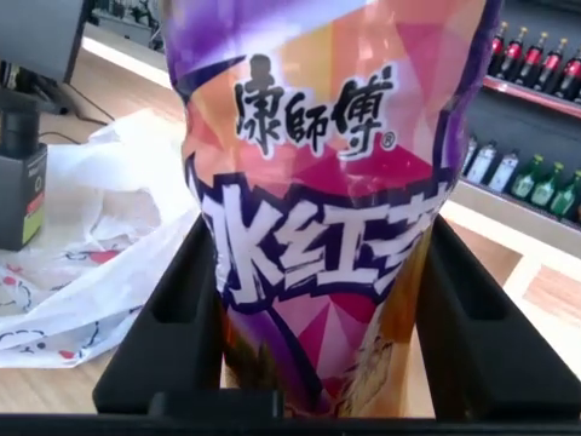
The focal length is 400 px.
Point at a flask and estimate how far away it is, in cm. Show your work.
Pixel: (13, 182)
Opposite edges: (13, 250), (16, 105)
Span in the image = √((16 - 13)² + (250 - 105)²) = 145 px
Actual span ≈ 14.1 cm
Distance = focal length × actual span / span in the image = 400 × 14.1 / 145 = 38.9 cm
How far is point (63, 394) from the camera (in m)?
0.283
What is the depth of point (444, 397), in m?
0.084
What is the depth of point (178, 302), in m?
0.087
